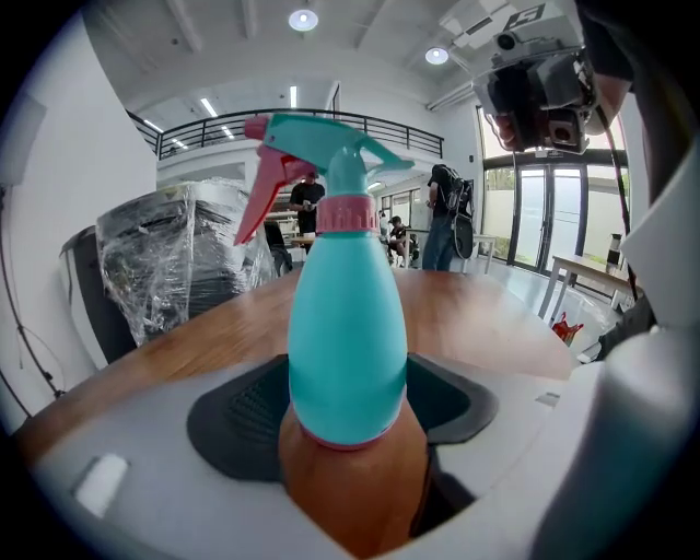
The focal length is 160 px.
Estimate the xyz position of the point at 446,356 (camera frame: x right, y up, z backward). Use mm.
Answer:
(108, -90, -157)

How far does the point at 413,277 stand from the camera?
0.41 metres

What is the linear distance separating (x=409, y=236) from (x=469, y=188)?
1265 millimetres

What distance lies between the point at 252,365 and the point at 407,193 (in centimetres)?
558.6

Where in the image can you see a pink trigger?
(259, 197)

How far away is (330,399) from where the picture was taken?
0.06 meters

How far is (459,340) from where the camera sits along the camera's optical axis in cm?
17.8

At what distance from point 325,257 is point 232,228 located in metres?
0.49

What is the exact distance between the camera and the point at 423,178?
4178mm

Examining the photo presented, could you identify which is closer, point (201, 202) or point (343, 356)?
point (343, 356)

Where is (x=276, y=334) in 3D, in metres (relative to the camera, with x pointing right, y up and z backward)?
(-0.099, -0.080, -0.206)

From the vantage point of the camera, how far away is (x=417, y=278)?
408mm

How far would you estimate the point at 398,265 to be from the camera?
308.3 centimetres

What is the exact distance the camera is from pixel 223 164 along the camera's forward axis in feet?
8.17

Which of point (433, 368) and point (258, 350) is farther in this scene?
point (258, 350)

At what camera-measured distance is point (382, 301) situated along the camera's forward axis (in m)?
0.07

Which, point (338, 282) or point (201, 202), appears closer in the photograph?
point (338, 282)

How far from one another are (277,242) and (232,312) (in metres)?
1.26

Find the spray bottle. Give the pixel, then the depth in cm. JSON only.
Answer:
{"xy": [346, 327], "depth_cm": 6.4}

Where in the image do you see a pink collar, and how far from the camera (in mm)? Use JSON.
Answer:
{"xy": [346, 213], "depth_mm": 70}
